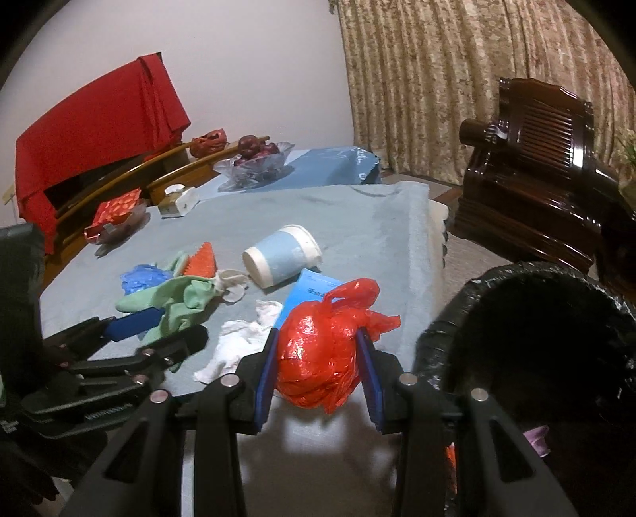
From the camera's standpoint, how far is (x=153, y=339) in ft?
0.722

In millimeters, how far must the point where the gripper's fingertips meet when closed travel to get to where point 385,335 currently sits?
92

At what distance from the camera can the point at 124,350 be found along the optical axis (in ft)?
0.778

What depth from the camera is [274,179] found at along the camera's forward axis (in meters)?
0.689

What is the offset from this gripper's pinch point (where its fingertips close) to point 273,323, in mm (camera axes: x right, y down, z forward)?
(-41, 10, 82)

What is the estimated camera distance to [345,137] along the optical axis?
2.268 meters

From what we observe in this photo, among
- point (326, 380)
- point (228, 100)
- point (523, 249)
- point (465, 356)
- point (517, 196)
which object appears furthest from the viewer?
point (228, 100)

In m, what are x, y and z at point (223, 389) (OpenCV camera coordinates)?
(-0.032, 0.040, 0.071)

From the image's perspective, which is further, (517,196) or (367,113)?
(367,113)

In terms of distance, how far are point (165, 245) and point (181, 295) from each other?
12.01 inches

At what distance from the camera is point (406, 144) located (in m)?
1.922

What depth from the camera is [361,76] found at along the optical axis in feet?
5.952

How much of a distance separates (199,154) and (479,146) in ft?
5.105

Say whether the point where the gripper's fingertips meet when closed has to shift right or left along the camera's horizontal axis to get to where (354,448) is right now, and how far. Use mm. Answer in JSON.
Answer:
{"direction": "right", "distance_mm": 23}

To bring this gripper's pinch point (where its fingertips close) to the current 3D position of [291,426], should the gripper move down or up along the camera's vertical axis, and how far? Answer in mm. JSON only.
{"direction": "down", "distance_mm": 80}

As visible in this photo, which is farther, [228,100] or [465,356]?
[228,100]

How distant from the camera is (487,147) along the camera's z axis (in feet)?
2.784

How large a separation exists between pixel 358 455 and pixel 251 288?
225 millimetres

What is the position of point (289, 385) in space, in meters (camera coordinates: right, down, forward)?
(-0.014, 0.054, 0.107)

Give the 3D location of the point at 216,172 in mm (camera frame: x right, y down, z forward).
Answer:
(-606, -585, 1278)

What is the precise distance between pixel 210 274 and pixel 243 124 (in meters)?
1.808

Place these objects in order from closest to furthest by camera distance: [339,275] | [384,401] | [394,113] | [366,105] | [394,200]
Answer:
1. [384,401]
2. [339,275]
3. [394,200]
4. [394,113]
5. [366,105]

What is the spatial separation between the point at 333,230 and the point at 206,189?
2.151 ft

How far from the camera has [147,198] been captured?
109.6cm

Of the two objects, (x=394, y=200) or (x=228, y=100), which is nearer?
(x=394, y=200)

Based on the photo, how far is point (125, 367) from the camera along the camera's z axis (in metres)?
0.084

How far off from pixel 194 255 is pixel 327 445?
344 millimetres
